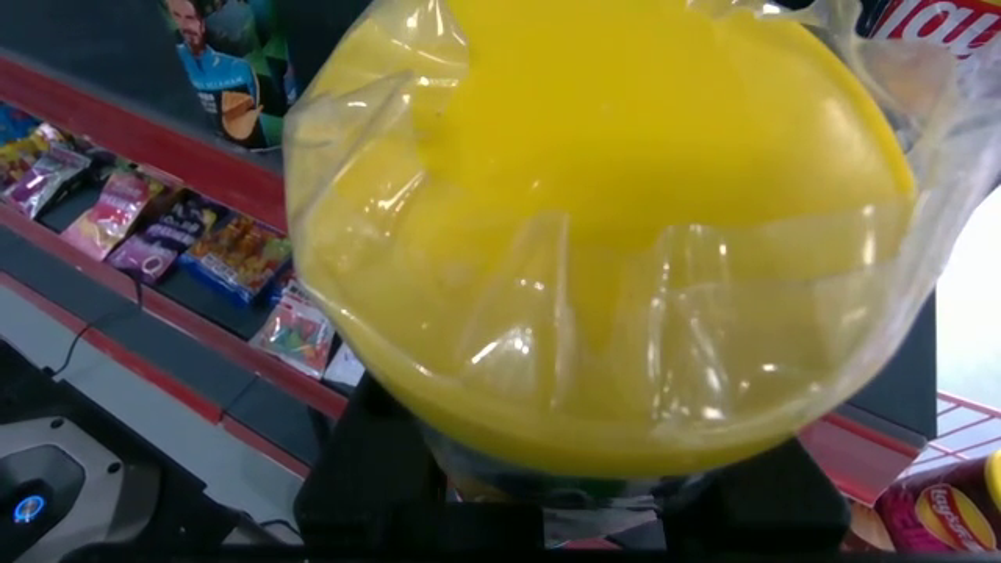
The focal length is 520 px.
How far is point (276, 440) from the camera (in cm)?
107.9
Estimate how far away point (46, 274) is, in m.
1.322
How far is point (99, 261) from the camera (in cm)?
84.1
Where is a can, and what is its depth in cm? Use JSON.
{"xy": [227, 30], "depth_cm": 29.8}
